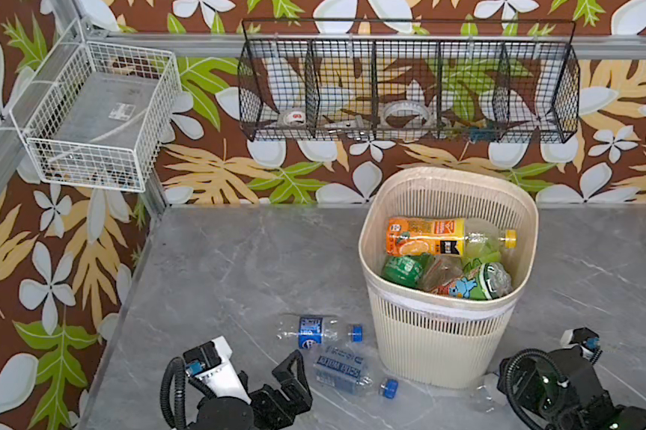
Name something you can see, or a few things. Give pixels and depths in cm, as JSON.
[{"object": "soda water bottle blue cap", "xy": [342, 369], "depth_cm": 92.0}, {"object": "green bottle yellow cap", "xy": [405, 269], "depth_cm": 89.2}, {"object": "cream slatted plastic bin", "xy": [436, 352], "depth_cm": 93.7}]
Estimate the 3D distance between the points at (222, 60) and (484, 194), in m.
0.53
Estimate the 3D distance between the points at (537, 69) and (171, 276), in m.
0.81
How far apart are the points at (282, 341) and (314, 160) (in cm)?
41.3
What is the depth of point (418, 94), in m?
1.01
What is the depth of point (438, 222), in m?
0.85
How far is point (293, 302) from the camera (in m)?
1.07
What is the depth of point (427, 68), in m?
0.96
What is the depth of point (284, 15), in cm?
91.7
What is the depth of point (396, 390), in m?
0.93
